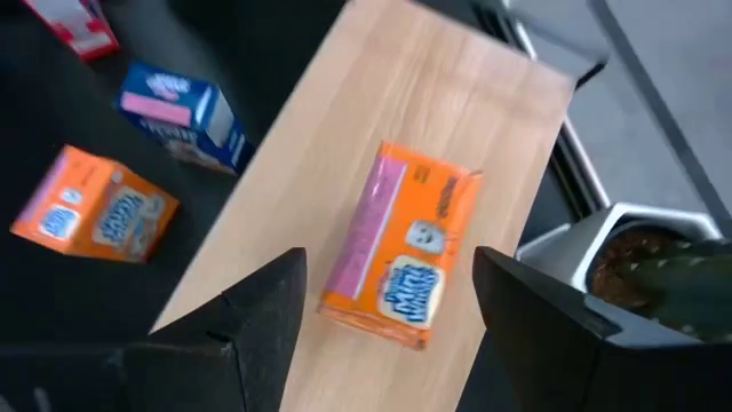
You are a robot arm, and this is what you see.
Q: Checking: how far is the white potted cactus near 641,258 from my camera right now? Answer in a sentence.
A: The camera is separated from the white potted cactus near 641,258 by 27 cm.
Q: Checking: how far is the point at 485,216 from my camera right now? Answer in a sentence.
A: The camera is separated from the point at 485,216 by 27 cm.
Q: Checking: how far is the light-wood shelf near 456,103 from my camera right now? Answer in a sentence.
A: The camera is separated from the light-wood shelf near 456,103 by 29 cm.
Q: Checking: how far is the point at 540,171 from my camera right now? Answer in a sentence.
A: The camera is separated from the point at 540,171 by 28 cm.
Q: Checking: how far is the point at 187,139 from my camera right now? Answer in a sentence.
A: The camera is separated from the point at 187,139 by 33 cm.
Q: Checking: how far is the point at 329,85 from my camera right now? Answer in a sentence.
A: The camera is separated from the point at 329,85 by 28 cm.
